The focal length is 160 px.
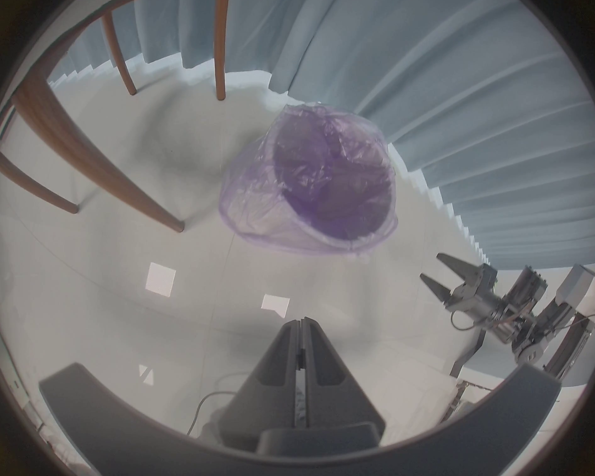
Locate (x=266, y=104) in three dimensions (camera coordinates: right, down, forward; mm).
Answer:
(-105, -450, 447)

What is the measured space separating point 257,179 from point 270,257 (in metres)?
0.26

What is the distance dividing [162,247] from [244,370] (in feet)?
1.29

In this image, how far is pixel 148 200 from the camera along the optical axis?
18.1 cm

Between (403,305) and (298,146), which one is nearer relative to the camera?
(298,146)

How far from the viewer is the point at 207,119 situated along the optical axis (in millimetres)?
378

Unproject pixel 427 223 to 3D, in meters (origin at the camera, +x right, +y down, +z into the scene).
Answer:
(0.667, -0.072, 0.697)

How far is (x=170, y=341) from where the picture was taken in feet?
1.00

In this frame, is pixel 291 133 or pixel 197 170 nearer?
pixel 291 133

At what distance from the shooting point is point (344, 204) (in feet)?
0.89

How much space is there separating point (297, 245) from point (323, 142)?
0.568 feet

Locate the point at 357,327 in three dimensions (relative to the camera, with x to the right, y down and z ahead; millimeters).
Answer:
(208, 309, 500)

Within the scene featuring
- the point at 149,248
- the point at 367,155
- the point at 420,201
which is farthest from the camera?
the point at 420,201

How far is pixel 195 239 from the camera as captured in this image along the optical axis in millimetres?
358

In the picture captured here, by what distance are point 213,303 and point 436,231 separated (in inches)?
42.10

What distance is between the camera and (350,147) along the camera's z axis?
0.875 feet

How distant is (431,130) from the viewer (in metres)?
0.43

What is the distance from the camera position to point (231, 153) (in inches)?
15.79

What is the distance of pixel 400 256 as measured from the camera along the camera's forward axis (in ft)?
1.97

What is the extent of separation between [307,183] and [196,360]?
1.640ft

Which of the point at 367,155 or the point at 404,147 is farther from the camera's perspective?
the point at 404,147

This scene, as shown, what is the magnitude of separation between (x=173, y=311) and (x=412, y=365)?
112.4cm

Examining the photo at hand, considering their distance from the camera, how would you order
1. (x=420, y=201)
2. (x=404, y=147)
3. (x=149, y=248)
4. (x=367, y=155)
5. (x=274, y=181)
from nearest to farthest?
(x=274, y=181), (x=367, y=155), (x=149, y=248), (x=404, y=147), (x=420, y=201)
